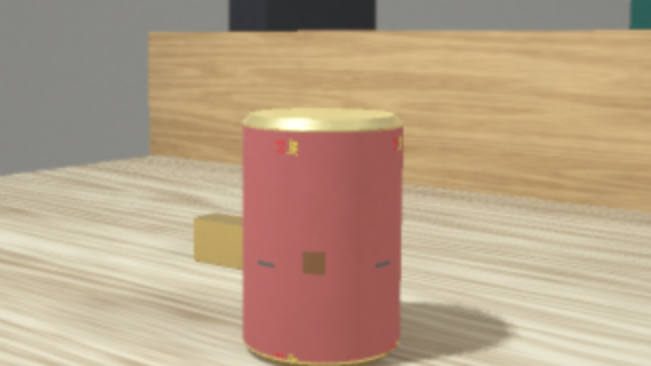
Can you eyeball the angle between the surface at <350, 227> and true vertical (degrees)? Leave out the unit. 0
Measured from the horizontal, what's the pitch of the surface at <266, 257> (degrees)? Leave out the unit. 90
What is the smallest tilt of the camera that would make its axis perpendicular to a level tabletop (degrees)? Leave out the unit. 81
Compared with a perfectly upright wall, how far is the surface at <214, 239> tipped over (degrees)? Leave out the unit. 0
